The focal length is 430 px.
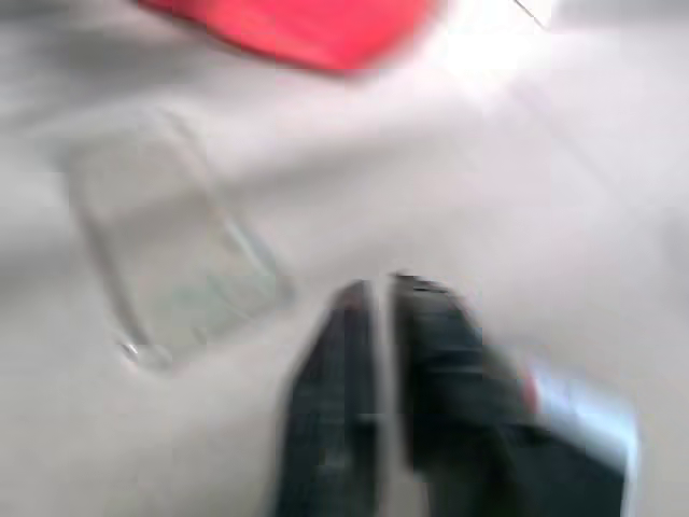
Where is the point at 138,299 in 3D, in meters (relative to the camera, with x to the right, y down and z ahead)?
(-0.078, 0.016, 0.165)

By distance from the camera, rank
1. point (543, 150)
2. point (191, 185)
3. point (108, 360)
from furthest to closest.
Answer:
point (543, 150)
point (191, 185)
point (108, 360)

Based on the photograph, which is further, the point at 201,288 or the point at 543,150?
the point at 543,150

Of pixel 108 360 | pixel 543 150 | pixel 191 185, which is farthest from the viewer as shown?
pixel 543 150

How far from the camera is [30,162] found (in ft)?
0.634

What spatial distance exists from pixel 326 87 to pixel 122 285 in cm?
15.7

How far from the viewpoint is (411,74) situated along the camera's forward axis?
26.5 cm

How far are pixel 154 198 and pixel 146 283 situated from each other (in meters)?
0.044

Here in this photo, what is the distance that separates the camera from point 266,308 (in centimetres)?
16.9

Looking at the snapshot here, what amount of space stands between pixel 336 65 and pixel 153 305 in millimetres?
163

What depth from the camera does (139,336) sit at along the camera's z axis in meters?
0.157

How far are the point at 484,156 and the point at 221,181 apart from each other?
0.459 feet

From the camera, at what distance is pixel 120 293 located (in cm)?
16.6

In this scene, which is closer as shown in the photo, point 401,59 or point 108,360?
point 108,360

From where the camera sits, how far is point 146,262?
175 mm

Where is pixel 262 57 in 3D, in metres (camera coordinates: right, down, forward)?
(-0.046, -0.121, 0.254)

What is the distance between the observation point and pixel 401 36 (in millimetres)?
268

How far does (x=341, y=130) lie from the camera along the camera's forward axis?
229 mm

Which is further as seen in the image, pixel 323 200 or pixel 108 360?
pixel 323 200

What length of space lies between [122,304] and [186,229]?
1.62 inches

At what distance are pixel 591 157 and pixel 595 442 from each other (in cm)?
16.2

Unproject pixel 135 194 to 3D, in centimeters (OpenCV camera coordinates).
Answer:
(-9.2, -2.9, 19.2)

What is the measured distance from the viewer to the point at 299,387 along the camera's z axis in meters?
0.066
